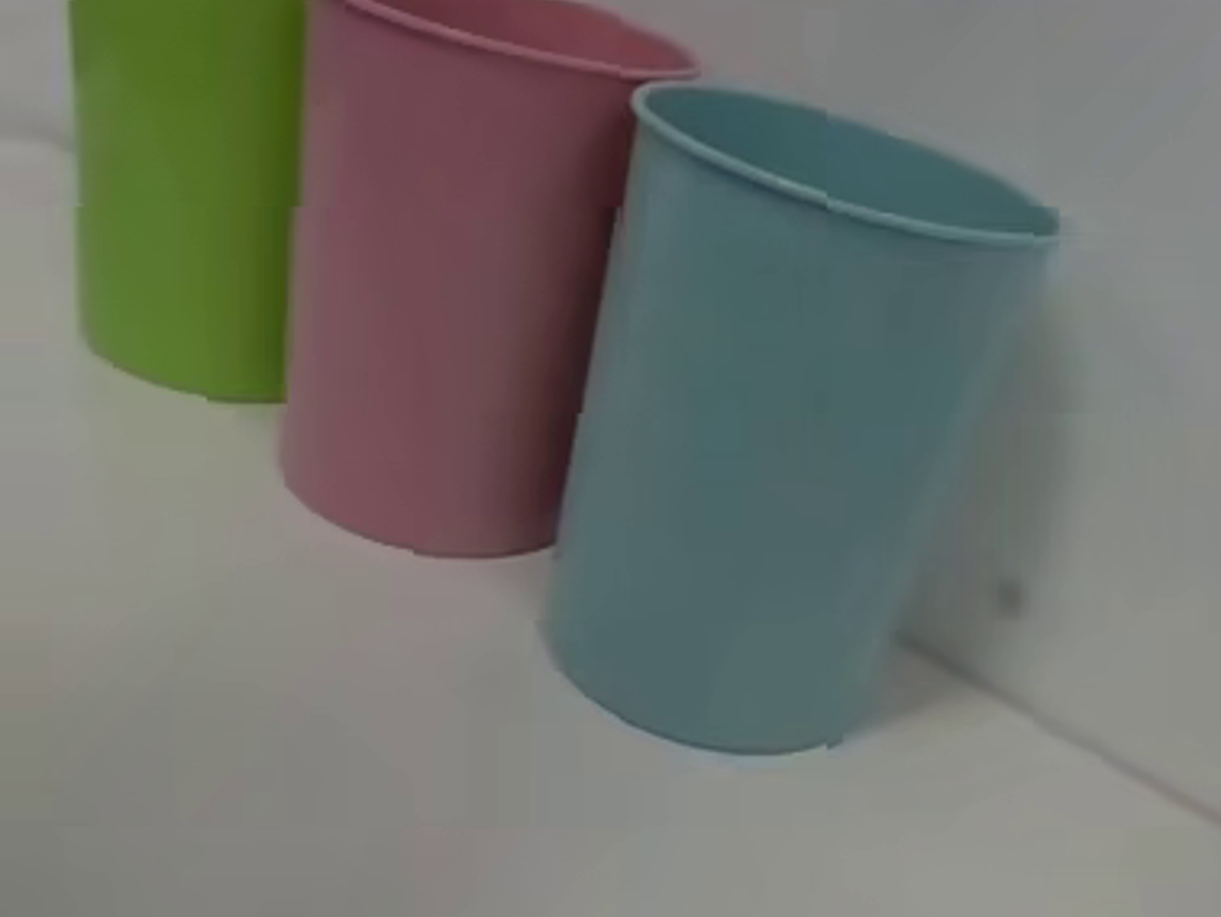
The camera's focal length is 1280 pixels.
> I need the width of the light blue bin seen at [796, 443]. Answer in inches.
5.8
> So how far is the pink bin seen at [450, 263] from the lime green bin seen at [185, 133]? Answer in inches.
7.2
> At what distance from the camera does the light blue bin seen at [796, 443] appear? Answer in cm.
43.6
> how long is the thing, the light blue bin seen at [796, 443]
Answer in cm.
26.3
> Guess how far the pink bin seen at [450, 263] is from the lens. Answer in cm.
49.8
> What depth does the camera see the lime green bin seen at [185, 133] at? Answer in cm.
57.7
